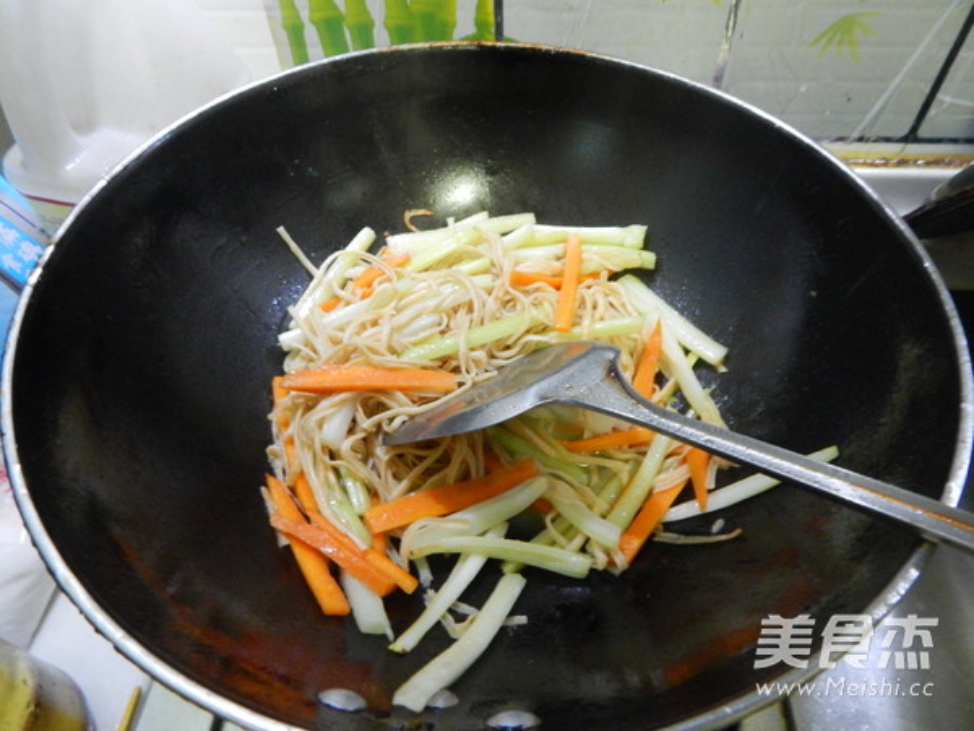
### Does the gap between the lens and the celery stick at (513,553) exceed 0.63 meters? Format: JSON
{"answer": false}

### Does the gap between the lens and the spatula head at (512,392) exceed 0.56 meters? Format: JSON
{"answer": false}

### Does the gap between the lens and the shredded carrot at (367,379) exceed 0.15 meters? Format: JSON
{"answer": true}

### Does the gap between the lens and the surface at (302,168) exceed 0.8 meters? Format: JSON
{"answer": false}

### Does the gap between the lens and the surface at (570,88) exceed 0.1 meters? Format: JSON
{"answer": true}

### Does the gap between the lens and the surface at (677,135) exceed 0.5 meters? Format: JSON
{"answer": false}

